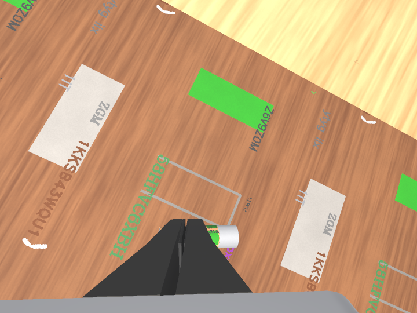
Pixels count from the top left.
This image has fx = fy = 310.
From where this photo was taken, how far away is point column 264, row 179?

225mm

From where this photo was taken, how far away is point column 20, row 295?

179mm

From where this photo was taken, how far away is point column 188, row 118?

220mm

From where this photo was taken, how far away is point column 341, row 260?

227mm

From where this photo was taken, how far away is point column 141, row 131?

211mm

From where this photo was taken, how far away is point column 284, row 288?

214mm

